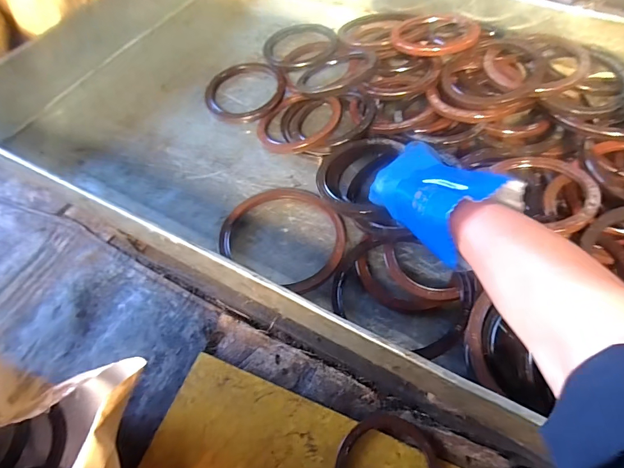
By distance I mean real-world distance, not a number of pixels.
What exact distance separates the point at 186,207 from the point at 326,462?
43.9 cm

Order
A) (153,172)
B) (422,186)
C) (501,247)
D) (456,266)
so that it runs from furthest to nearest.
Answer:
(153,172) → (422,186) → (456,266) → (501,247)

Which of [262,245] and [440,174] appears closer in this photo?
[440,174]

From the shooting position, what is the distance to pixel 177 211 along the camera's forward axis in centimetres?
59.6

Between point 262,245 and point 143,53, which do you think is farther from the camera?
point 143,53

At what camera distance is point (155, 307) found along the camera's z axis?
676 millimetres

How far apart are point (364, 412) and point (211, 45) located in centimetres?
79.2

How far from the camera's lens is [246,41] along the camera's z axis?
2.731ft

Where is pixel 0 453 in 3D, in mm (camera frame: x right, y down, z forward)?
(-427, 303, 543)

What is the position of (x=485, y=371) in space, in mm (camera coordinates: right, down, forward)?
(203, 159, 412)

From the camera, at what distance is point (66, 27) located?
0.694 m

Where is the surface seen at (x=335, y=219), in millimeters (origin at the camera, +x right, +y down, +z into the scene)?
(38, -22, 563)

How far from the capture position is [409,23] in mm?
694

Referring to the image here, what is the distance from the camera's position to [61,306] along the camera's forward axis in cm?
69.0

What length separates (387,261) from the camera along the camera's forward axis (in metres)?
0.529

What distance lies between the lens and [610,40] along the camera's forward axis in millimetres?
641

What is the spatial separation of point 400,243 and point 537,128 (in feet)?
1.019

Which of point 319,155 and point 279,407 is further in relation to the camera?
point 319,155

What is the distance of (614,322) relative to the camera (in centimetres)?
21.1

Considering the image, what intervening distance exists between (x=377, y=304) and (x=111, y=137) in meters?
0.552

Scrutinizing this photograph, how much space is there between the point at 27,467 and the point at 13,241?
41.1cm

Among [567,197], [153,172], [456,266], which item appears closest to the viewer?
[456,266]

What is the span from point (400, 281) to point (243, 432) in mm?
327
